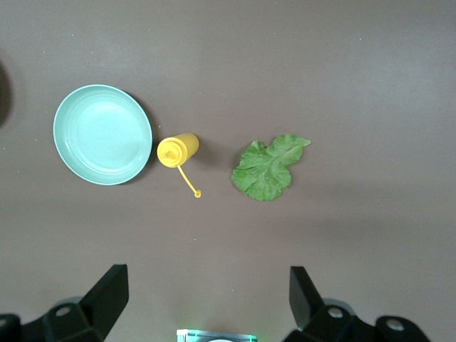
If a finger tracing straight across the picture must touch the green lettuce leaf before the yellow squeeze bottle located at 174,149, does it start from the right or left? right
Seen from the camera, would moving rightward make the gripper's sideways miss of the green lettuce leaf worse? no
